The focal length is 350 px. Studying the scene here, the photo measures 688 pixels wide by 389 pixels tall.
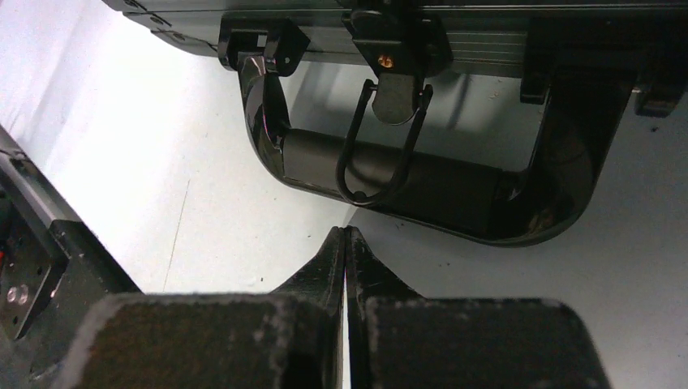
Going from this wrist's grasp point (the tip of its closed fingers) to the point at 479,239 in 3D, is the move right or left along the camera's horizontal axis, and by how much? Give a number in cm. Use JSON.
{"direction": "right", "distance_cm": 4.4}

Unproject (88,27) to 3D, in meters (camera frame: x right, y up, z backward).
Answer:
(-0.225, 0.147, -0.300)

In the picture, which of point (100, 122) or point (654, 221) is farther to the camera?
point (100, 122)

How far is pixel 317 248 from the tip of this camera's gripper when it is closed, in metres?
0.018

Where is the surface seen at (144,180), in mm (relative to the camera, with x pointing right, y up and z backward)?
(-132, 10, -226)

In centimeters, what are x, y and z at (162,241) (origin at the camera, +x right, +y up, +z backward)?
(-11.0, -2.7, -20.8)

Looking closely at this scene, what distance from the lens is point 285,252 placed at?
16.7 centimetres

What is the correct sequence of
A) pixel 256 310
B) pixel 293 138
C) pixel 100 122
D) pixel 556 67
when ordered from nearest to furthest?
pixel 256 310 → pixel 556 67 → pixel 293 138 → pixel 100 122

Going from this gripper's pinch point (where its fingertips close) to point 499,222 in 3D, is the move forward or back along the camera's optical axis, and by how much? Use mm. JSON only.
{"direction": "back", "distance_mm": 42}

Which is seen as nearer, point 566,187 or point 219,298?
point 219,298

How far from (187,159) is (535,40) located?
18.9 centimetres

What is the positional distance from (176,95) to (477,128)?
19.0 centimetres

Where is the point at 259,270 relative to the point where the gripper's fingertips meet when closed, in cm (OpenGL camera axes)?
(-4.3, -1.9, -2.2)

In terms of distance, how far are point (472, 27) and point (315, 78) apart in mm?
93

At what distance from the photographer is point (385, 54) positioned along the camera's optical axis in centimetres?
11.3

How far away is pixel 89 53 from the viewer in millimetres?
291

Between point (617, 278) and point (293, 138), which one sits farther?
point (293, 138)

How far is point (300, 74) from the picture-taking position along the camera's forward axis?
18.3 centimetres

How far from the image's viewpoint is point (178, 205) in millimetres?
207

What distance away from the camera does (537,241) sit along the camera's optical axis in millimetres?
109

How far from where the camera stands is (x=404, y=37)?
0.338ft

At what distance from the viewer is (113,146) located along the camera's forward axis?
24.9cm

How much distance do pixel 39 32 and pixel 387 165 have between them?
41.7 centimetres

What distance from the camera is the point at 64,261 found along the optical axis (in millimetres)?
244

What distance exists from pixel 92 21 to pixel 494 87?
339 mm

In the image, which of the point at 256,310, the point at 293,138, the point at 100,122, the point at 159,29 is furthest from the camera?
the point at 100,122

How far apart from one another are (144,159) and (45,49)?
220 mm
